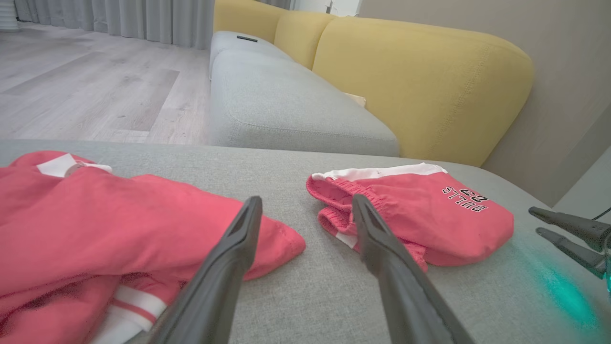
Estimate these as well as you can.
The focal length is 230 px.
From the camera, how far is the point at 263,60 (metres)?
1.120 metres or so.
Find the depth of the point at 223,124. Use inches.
It's roughly 23.3 inches from the lens.
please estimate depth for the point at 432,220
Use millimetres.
Its depth is about 242 millimetres.
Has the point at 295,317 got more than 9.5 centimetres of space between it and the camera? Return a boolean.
True
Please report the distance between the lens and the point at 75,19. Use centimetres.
It's 250.5 centimetres away.
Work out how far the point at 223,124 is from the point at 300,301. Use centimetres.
52.1 centimetres
